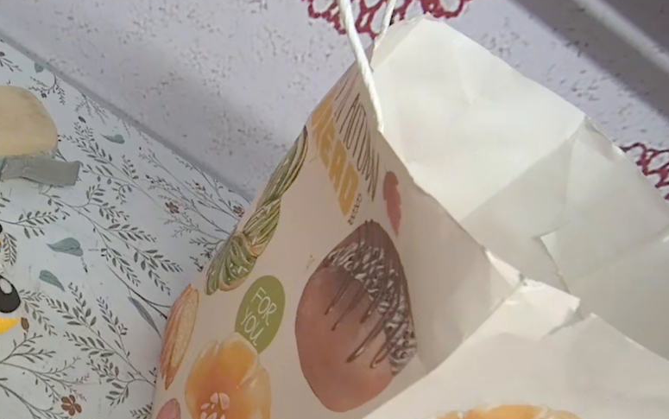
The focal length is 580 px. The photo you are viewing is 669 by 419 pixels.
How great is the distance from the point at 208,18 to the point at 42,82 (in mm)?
178

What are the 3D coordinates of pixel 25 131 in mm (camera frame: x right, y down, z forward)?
(-234, -63, 418)

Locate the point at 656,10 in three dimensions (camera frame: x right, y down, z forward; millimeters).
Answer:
(244, -149, 649)

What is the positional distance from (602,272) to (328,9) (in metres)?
0.352

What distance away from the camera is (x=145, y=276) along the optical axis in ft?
1.555

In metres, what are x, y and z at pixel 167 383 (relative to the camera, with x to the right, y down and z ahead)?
(-0.104, 0.106, 0.366)

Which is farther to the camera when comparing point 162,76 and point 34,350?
point 162,76

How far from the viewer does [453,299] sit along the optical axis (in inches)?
7.89

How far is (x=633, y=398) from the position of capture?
221 millimetres

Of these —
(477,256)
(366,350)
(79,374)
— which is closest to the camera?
(477,256)

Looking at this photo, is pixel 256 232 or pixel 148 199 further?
pixel 148 199

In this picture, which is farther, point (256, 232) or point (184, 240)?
point (184, 240)

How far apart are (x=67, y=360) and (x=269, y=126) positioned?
373mm

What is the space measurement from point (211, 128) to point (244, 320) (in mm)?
401

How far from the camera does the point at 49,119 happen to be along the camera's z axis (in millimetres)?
448

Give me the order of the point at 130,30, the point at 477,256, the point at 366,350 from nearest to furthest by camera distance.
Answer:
the point at 477,256
the point at 366,350
the point at 130,30

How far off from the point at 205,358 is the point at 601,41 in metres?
0.485

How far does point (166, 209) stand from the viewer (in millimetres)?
551

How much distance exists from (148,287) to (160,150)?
0.621 ft

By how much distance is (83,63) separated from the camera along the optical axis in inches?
24.09

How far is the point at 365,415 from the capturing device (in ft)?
0.720

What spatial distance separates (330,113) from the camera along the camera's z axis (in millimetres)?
303

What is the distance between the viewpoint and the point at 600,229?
0.382 m
